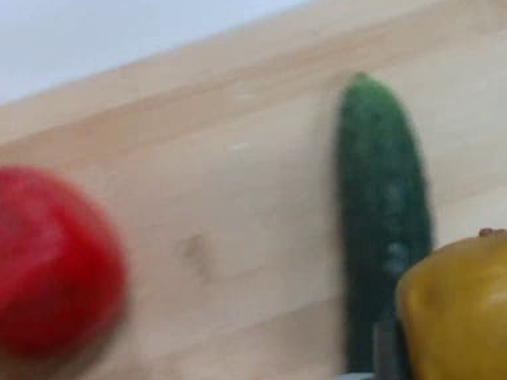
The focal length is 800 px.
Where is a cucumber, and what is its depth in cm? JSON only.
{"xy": [384, 213], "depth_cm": 30.9}
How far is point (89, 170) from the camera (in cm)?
37.3
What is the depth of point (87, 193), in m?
0.37
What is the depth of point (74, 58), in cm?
38.9
